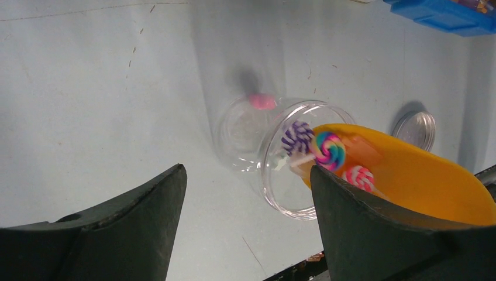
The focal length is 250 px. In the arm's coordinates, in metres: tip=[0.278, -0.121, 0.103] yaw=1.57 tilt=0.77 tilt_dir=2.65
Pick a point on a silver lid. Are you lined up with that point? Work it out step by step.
Silver lid: at (414, 131)
Going straight down, the gripper lands at: (203, 139)
Error right in the image ≈ 0.315 m
Error up in the image ≈ -0.016 m, after correcting for the viewing angle (in raw pixels, the point is above the landing spot)
Image right, in the arm's axes = (cos(yaw), sin(yaw)) = (cos(1.57), sin(1.57)) = (0.001, 1.000)
Image up, in the arm's axes = (-sin(yaw), cos(yaw)) = (-1.000, 0.001)
Move = error right × image right + error up × image up = 0.315 × (0.001, 1.000) + (-0.016) × (-1.000, 0.001) = (0.016, 0.315) m
Target = tip + move = (0.278, -0.121) + (0.016, 0.315) = (0.294, 0.194) m
Distance to move = √(0.016² + 0.315²) = 0.315 m
Lined up (within 0.02 m)? 0.315 ≥ 0.02, so no
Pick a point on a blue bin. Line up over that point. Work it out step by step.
Blue bin: at (441, 14)
Going straight down, the gripper lands at: (203, 139)
Error right in the image ≈ 0.249 m
Error up in the image ≈ 0.123 m
Image right, in the arm's axes = (cos(yaw), sin(yaw)) = (cos(1.57), sin(1.57)) = (0.001, 1.000)
Image up, in the arm's axes = (-sin(yaw), cos(yaw)) = (-1.000, 0.001)
Move = error right × image right + error up × image up = 0.249 × (0.001, 1.000) + 0.123 × (-1.000, 0.001) = (-0.123, 0.249) m
Target = tip + move = (0.278, -0.121) + (-0.123, 0.249) = (0.155, 0.128) m
Distance to move = √((-0.123)² + 0.249²) = 0.278 m
Lined up before the move (within 0.02 m)? 0.278 ≥ 0.02, so no
